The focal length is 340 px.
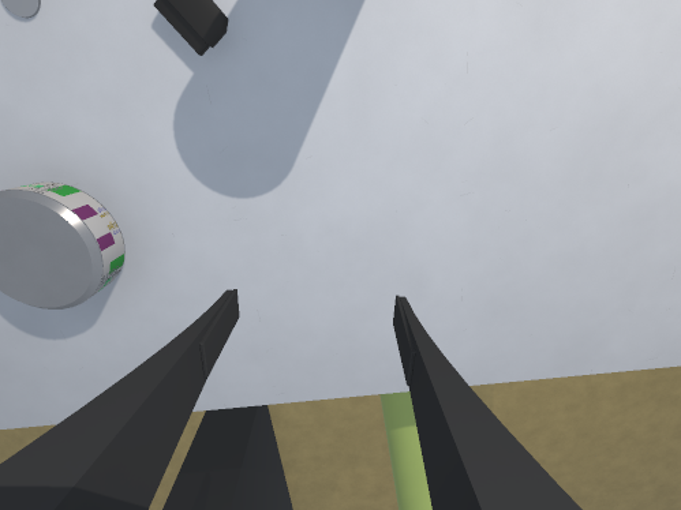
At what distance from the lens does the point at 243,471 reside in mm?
905

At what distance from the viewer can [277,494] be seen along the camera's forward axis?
1199mm

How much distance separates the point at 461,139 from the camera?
0.23 m

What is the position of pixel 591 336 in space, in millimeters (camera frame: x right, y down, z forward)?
(213, 69, 294)

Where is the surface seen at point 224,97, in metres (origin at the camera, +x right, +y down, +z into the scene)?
(-0.075, -0.102, 0.221)

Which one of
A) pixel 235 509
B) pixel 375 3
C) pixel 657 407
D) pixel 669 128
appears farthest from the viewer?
pixel 657 407

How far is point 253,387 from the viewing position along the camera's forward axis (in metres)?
0.31

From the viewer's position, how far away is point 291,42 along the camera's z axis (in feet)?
0.69

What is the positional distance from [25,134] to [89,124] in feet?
0.15

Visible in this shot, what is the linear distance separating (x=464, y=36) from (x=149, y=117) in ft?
0.68

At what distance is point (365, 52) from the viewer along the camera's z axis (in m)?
0.21

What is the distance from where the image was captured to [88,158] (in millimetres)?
234

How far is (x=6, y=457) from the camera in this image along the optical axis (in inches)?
50.11

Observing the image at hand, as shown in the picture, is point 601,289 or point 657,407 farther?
point 657,407

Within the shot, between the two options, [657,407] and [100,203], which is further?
[657,407]

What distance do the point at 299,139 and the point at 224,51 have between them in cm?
6.8

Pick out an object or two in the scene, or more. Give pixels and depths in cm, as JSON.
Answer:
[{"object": "can", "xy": [52, 244], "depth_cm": 22.0}, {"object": "coin", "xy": [22, 3], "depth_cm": 19.9}, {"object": "plug", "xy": [194, 18], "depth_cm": 19.6}]

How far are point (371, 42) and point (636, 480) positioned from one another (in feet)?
6.30
